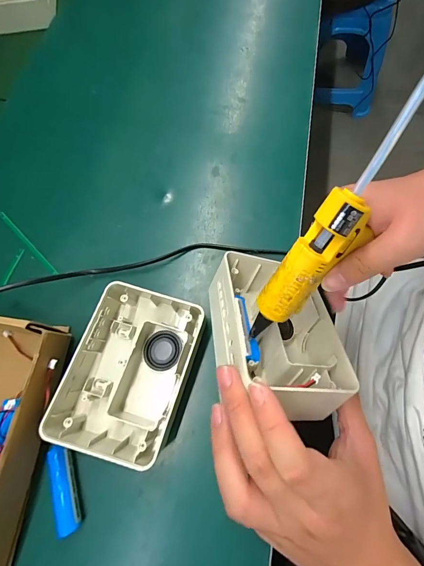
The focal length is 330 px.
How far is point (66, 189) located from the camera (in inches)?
17.72

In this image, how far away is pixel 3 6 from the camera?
19.36 inches

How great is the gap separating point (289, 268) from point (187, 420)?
22.2 centimetres

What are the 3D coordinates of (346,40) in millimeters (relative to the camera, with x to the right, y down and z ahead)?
(598, -1081, 1198)

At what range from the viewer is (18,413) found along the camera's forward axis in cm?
32.8

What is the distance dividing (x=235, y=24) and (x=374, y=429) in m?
0.643

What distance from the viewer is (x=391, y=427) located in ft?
1.180

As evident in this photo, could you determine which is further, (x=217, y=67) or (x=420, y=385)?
(x=217, y=67)

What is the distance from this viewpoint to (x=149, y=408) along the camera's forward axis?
1.246 ft

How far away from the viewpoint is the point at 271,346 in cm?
31.8

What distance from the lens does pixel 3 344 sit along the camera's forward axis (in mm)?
399

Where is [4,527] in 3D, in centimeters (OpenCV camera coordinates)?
(-14.7, 17.2, 31.6)

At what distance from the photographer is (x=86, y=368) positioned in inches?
15.24

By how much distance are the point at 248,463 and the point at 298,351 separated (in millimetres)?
133

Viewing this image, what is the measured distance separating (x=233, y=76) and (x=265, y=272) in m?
0.334

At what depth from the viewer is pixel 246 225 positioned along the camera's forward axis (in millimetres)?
413

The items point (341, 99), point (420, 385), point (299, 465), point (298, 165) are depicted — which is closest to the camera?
point (299, 465)

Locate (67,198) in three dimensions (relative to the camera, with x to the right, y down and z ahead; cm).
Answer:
(-18.1, -11.6, 44.5)

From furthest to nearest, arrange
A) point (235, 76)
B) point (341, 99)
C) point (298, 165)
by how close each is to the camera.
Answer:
point (341, 99) > point (235, 76) > point (298, 165)

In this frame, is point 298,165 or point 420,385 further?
point 298,165

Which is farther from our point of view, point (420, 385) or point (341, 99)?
point (341, 99)

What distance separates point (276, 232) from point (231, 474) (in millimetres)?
258

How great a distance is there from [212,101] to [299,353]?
370mm
